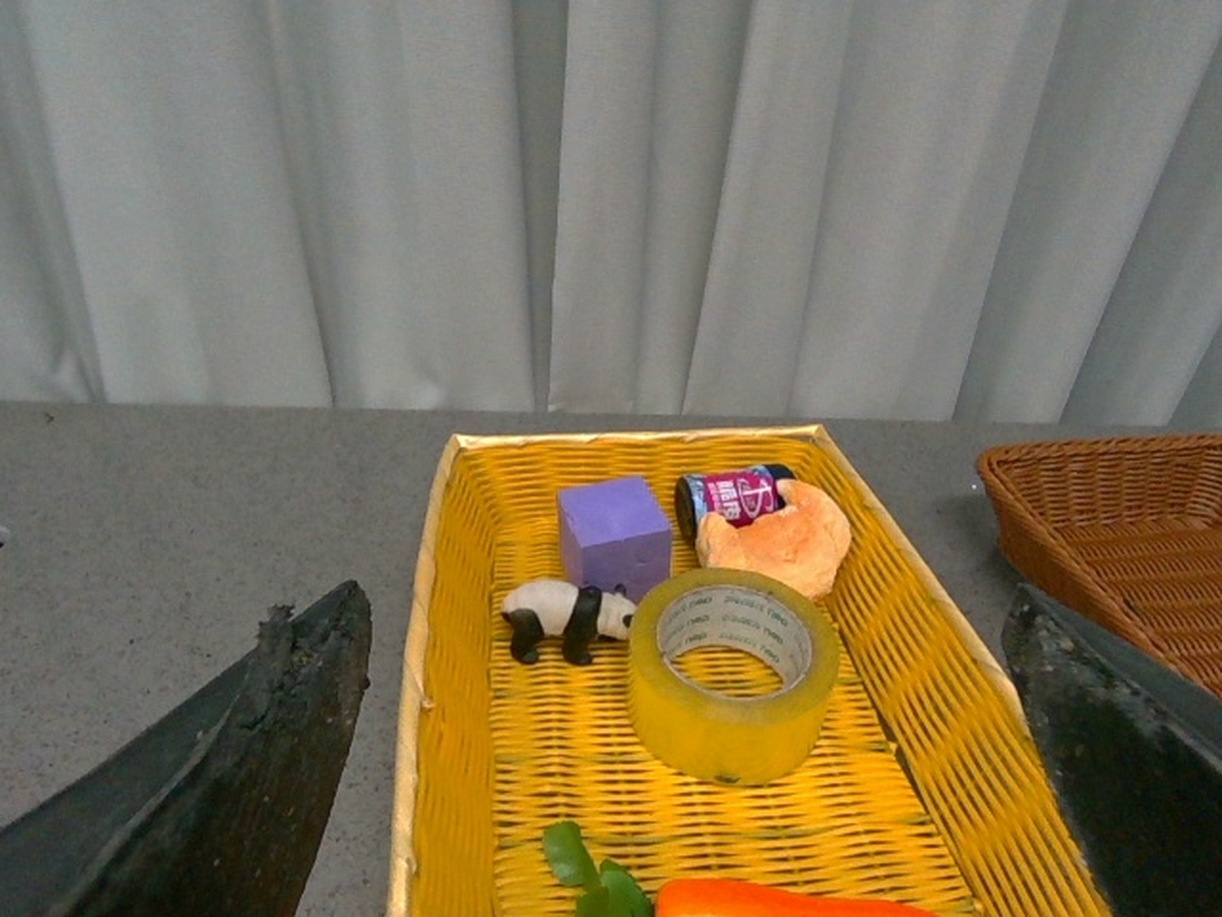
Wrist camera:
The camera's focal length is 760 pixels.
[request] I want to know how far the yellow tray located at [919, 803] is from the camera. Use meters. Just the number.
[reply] 0.376
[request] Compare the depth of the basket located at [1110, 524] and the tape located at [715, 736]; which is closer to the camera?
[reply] tape
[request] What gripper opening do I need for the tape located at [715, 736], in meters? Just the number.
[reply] 0.099
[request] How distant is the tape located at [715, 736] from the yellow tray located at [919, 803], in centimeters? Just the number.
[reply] 11.2
